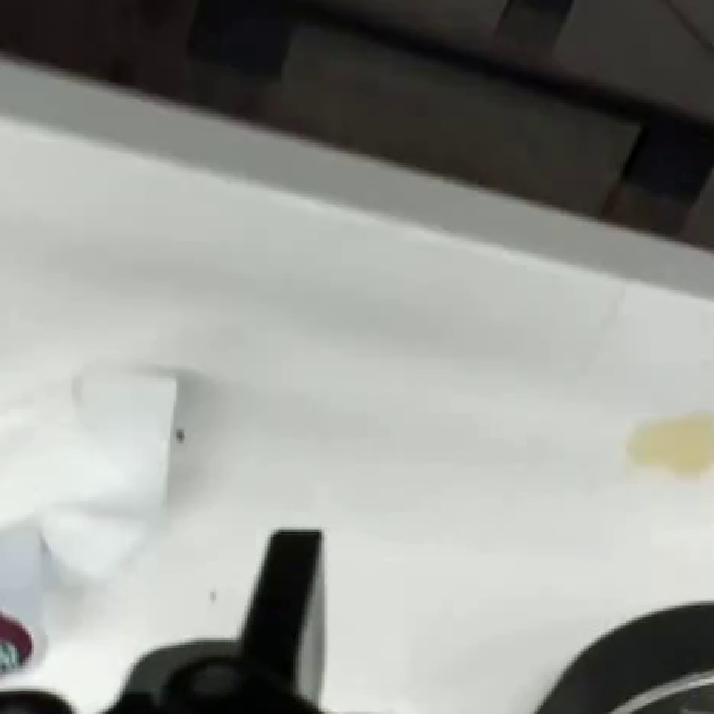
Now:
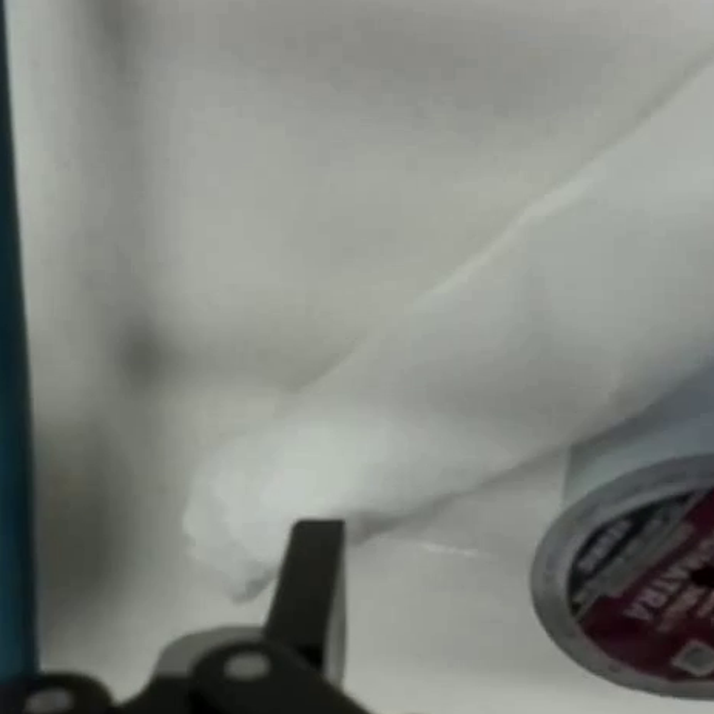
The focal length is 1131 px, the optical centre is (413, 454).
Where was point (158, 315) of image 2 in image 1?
out of view
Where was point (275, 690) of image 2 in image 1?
on the gripper
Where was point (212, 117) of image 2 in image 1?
out of view
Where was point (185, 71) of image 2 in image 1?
out of view
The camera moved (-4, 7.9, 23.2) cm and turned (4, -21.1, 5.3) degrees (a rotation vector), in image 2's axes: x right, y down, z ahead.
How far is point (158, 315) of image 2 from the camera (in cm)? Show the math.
In image 1: out of view, so can't triangulate
Depth by eye ≈ 19.9 cm
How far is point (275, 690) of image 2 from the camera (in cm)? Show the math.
In image 1: it moves with the camera, so can't triangulate
Depth by eye ≈ 11.4 cm
